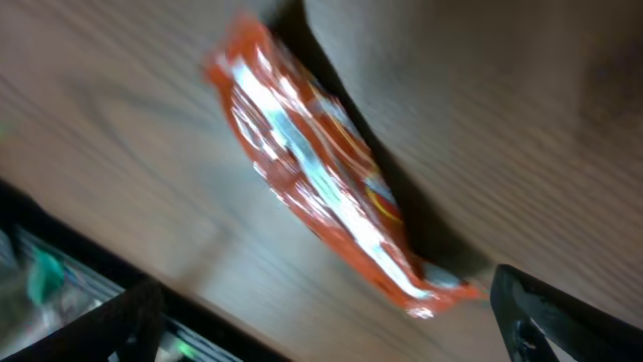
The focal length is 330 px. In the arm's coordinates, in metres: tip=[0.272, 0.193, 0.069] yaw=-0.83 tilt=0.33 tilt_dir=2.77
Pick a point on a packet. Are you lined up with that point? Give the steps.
Packet: at (322, 201)
Where the gripper would land: (359, 188)
Gap right in the image ≈ -0.016 m
Gap up in the image ≈ -0.008 m
Image right, in the arm's axes = (cos(yaw), sin(yaw)) = (cos(-0.83), sin(-0.83)) = (0.675, -0.738)
Image up, in the arm's axes = (-sin(yaw), cos(yaw)) = (0.738, 0.675)
Move = gap right × image right + gap up × image up = -0.016 × (0.675, -0.738) + (-0.008) × (0.738, 0.675) = (-0.017, 0.006) m
New position = tip + move = (0.272, 0.193) + (-0.017, 0.006) = (0.255, 0.199) m
Distance to move = √((-0.017)² + 0.006²) = 0.018 m
Lined up (within 0.02 m)? 0.018 < 0.02, so yes
